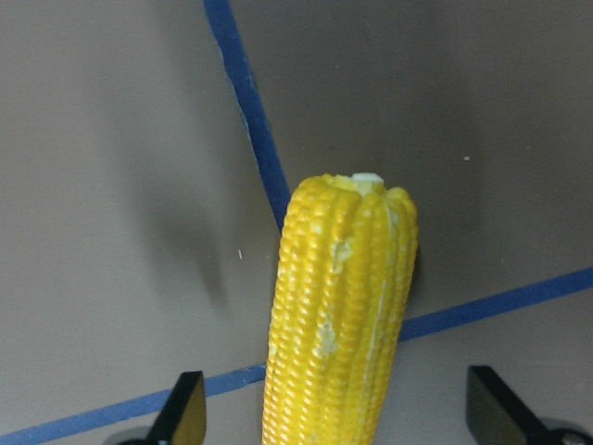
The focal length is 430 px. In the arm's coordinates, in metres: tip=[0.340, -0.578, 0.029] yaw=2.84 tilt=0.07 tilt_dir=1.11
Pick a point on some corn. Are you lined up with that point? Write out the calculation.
Corn: pixel (339, 316)
Spot straight below the gripper: (332, 378)
Gap right in the picture ≈ 0.002 m
Gap up in the picture ≈ 0.027 m
Picture right, in the arm's axes = (cos(yaw), sin(yaw)) = (cos(2.84), sin(2.84)) = (-0.955, 0.297)
Picture up, in the arm's axes = (-sin(yaw), cos(yaw)) = (-0.297, -0.955)
Move = gap right × picture right + gap up × picture up = 0.002 × (-0.955, 0.297) + 0.027 × (-0.297, -0.955) = (-0.010, -0.025) m
Target = tip + move = (0.340, -0.578) + (-0.010, -0.025) = (0.330, -0.603) m
Length of the move = √((-0.010)² + (-0.025)²) = 0.027 m
Lined up (within 0.02 m)? 0.027 ≥ 0.02, so no
